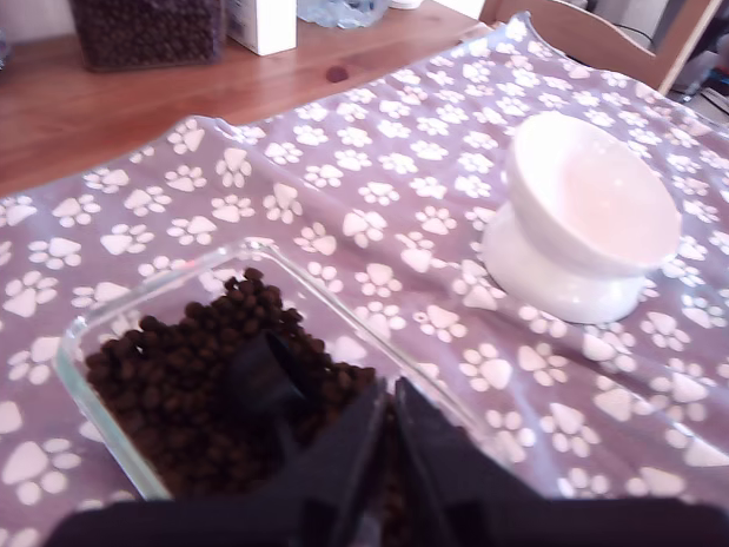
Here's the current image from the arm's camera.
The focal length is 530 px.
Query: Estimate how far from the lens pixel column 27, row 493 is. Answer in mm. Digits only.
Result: 245
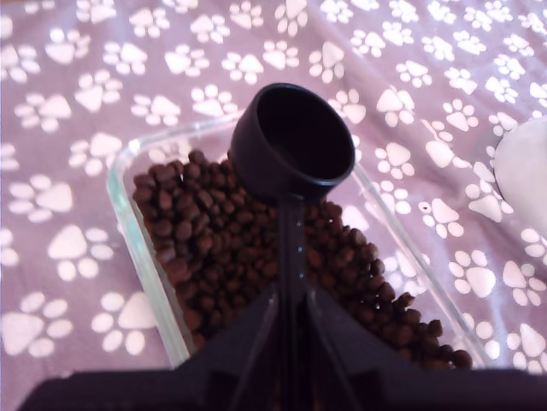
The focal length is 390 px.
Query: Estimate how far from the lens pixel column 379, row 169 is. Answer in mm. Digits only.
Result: 284
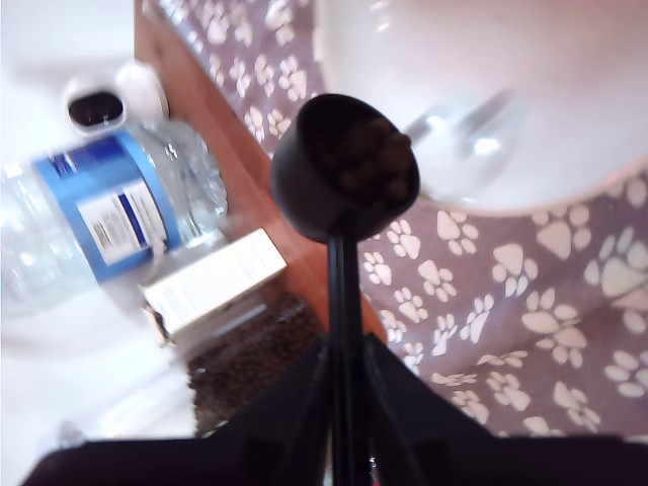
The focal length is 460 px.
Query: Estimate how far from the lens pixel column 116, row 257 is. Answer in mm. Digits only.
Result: 498
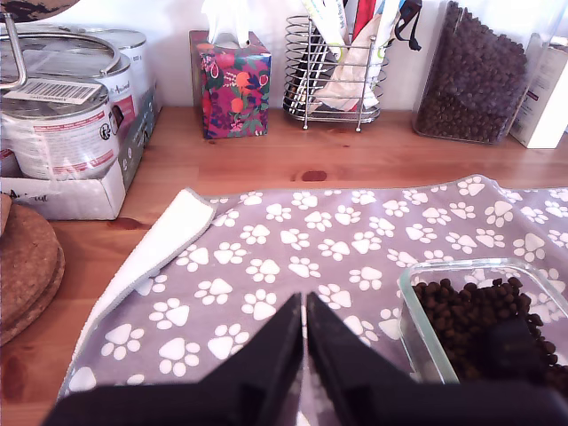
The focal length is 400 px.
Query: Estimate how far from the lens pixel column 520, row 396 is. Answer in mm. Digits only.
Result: 54
